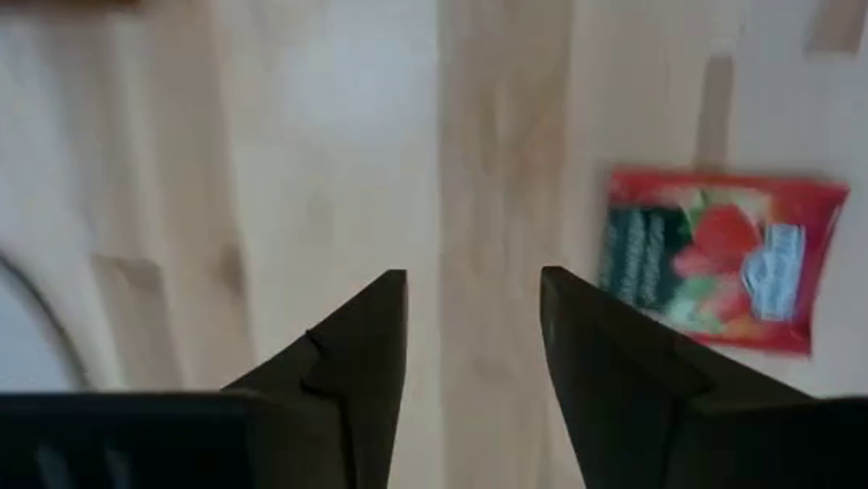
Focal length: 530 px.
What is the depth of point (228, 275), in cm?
23.5
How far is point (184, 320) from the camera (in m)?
0.248
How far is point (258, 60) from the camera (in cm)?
20.1
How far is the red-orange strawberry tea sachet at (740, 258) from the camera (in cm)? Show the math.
Physical size ≈ 7.3 cm
Opposite edges: (604, 243), (822, 268)
Size in pixels = √((822 − 604)² + (268 − 243)²) = 219 px
Depth = focal length × physical size ÷ size in pixels = 530 × 7.3 ÷ 219 = 17.7 cm
